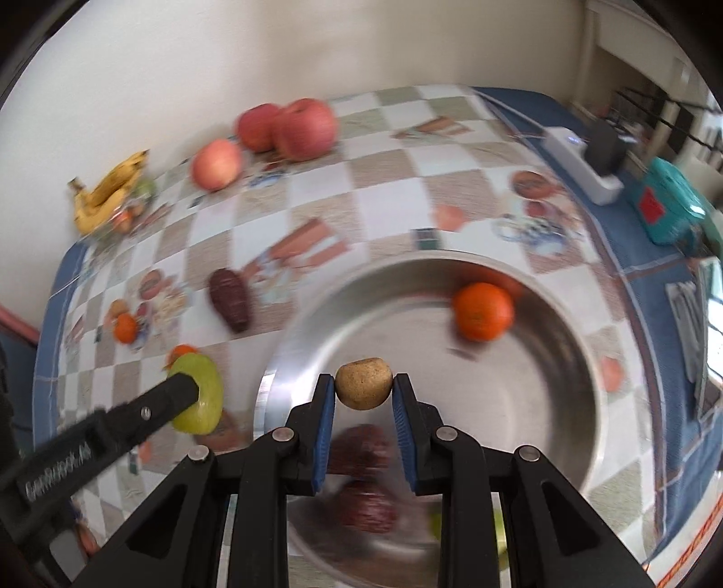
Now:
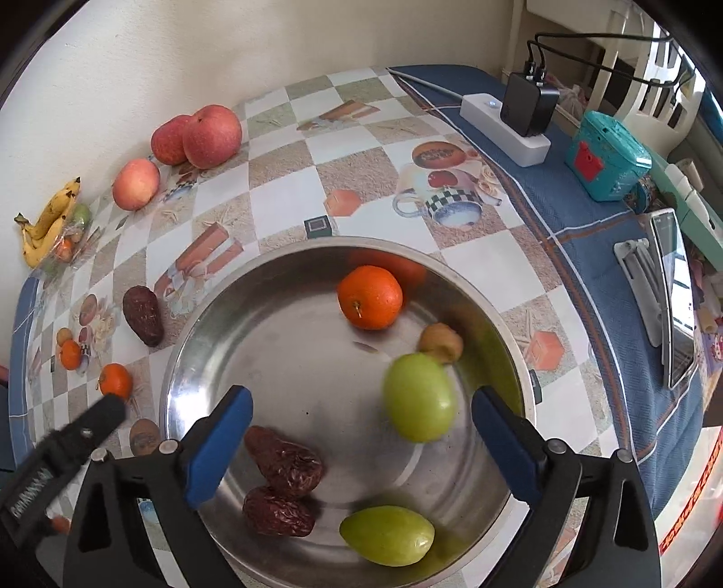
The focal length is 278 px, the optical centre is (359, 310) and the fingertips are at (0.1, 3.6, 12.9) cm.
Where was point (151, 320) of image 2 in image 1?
[241, 305]
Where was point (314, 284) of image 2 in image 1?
[425, 292]
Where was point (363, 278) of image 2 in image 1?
[482, 294]
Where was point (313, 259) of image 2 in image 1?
[430, 268]
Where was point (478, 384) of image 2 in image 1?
[560, 399]
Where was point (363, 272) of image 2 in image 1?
[480, 288]
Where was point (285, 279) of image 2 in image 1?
[399, 284]
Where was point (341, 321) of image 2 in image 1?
[449, 330]
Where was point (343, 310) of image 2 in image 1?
[456, 320]
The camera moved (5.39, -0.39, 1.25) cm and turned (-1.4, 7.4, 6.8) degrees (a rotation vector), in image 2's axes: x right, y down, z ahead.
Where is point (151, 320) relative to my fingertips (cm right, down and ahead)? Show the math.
Match in image 1: (241, 305)
Lens distortion: too large to triangulate
Depth ~ 19.1 cm
Right of the camera ~ -18.1 cm
Down from the camera ~ 0.8 cm
Offset = (right, down, depth) - fingertips = (-18.1, 0.8, 19.1) - (0.1, 3.6, 12.9) = (-18.2, -2.8, 6.2) cm
Between the fingers? no
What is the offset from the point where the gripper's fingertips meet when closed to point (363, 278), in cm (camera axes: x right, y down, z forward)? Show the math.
Match in image 1: (482, 294)
Lens distortion: too large to triangulate
Depth ~ 16.6 cm
Right of the camera = (x - centre x) * depth / focal length = (363 - 359) * 16.6 / 278 = 0.2 cm
Down from the camera = (y - centre y) * depth / focal length = (278 - 310) * 16.6 / 278 = -1.9 cm
Offset = (right, down, depth) - fingertips = (0.2, -1.9, 16.6) - (0.1, 3.6, 12.9) = (0.1, -5.5, 3.7) cm
Between the fingers? no
